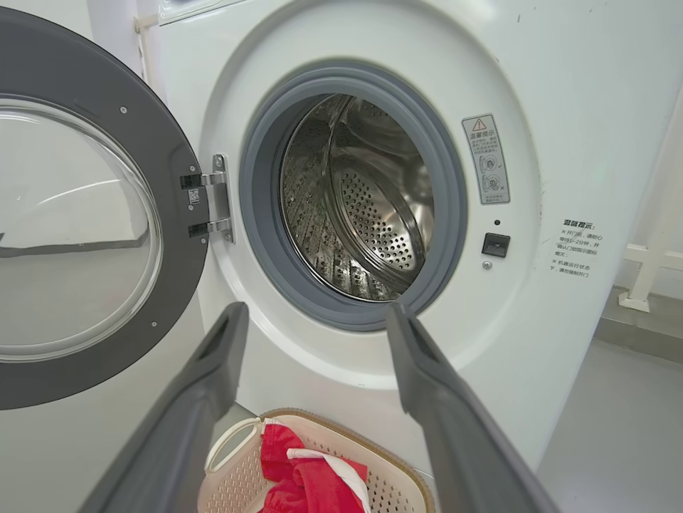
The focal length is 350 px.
the point at <318, 365> z distance from camera:
53.3 cm
the point at <262, 142> z distance from camera:
46.8 cm
the point at <506, 105> z distance from camera:
30.5 cm
the point at <109, 177> z distance from camera:
38.5 cm
the point at <33, 28> z distance from camera:
30.7 cm
the point at <92, 472> z distance from camera:
56.9 cm
